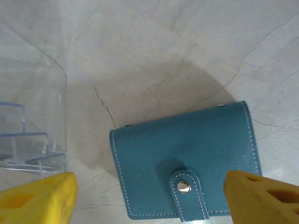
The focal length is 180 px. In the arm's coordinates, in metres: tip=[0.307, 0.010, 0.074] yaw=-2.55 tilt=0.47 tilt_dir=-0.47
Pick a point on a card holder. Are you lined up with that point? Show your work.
Card holder: at (187, 145)
Spot straight below the gripper: (164, 156)
Gap right in the image ~ 0.016 m
Gap up in the image ~ 0.010 m
Image right, in the arm's axes = (cos(yaw), sin(yaw)) = (cos(-2.55), sin(-2.55)) = (-0.830, -0.558)
Image up, in the arm's axes = (-sin(yaw), cos(yaw)) = (0.558, -0.830)
Move = gap right * image right + gap up * image up = 0.016 * (-0.830, -0.558) + 0.010 * (0.558, -0.830) = (-0.008, -0.017) m
New position = tip + move = (0.307, 0.010) + (-0.008, -0.017) = (0.299, -0.007) m
Distance to move = sqrt((-0.008)**2 + (-0.017)**2) = 0.019 m
Lined up (within 0.02 m)? 0.019 < 0.02, so yes
